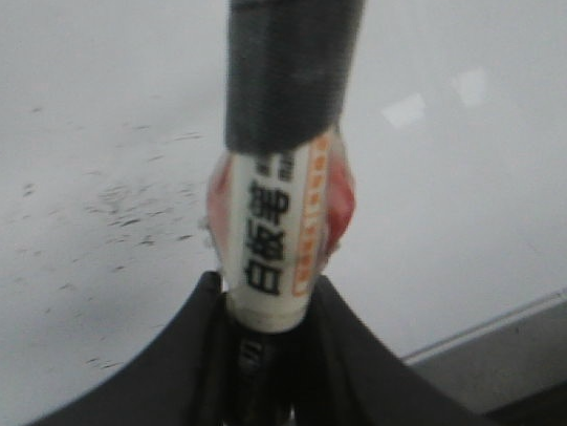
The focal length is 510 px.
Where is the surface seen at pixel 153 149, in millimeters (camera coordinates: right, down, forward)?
(-60, -29, 235)

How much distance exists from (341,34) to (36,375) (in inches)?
12.34

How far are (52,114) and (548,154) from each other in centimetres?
26.6

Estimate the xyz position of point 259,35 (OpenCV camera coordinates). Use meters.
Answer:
(-0.003, -0.024, 0.069)

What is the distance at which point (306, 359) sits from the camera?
0.327ft

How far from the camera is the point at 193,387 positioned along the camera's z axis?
7.3 cm

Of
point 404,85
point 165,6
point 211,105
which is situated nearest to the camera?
point 165,6

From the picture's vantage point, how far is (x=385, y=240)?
0.317 metres

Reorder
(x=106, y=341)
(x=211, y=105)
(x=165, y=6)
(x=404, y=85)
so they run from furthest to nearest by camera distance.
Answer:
(x=106, y=341)
(x=404, y=85)
(x=211, y=105)
(x=165, y=6)

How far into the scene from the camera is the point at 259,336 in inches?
3.81

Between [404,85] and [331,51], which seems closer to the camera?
[331,51]

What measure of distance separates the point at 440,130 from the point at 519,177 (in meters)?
0.071

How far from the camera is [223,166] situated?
0.097m

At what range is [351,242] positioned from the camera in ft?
1.018

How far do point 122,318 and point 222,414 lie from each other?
0.220 m

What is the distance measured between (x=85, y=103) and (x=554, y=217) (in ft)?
0.965

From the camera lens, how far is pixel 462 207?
0.315 metres

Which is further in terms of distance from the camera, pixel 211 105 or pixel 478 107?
pixel 478 107

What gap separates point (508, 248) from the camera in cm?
35.3

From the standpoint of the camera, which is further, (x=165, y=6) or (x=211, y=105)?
(x=211, y=105)

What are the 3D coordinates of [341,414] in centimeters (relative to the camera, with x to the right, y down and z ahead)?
(0.8, 2.9, 7.6)

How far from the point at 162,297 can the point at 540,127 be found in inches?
9.14

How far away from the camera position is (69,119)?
0.709 feet
